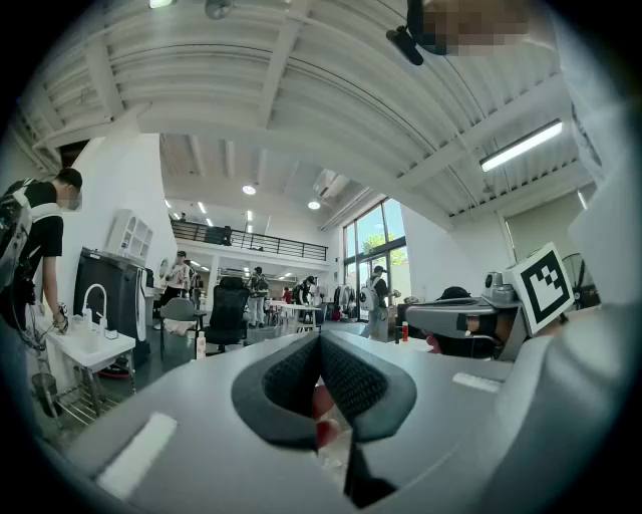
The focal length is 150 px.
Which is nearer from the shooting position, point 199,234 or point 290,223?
point 199,234

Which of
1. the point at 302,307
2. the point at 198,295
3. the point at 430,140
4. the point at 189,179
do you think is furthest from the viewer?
the point at 189,179

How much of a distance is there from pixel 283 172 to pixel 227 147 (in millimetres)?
2262

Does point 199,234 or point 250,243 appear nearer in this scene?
point 199,234

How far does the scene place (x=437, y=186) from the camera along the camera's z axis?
185.0cm

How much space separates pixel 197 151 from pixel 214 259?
4.080 metres

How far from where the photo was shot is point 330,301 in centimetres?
636.6

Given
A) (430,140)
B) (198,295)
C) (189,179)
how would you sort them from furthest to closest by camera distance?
(189,179), (198,295), (430,140)

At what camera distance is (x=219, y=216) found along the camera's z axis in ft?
20.171

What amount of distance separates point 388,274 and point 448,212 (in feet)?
8.375

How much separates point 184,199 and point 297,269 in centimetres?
587.0

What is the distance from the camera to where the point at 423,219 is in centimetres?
321.7

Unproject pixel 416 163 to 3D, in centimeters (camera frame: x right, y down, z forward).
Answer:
(123.5, -118.5, 155.5)

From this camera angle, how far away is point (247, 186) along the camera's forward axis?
4.920 m

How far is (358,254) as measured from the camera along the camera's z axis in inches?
228.80

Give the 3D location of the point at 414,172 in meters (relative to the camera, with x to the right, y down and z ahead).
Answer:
(1.215, -1.075, 1.606)

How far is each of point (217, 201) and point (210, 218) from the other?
1.182 m

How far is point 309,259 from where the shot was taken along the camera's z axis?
6.840m

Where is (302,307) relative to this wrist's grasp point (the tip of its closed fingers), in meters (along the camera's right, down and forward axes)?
(-0.315, 0.863, 2.475)

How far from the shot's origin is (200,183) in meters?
5.048

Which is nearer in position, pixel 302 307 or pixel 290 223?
pixel 302 307

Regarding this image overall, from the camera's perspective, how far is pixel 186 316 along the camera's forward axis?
127.6 centimetres

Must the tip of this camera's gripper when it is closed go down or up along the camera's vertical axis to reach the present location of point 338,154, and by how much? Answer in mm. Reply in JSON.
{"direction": "up", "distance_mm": 1125}

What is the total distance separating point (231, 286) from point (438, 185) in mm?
3346

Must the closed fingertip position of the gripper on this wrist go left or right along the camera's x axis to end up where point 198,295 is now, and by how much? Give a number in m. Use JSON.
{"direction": "left", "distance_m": 3.114}

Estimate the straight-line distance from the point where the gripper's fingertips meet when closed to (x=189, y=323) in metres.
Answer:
2.118

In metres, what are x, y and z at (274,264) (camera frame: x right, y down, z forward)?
(-1.935, 0.365, 6.279)
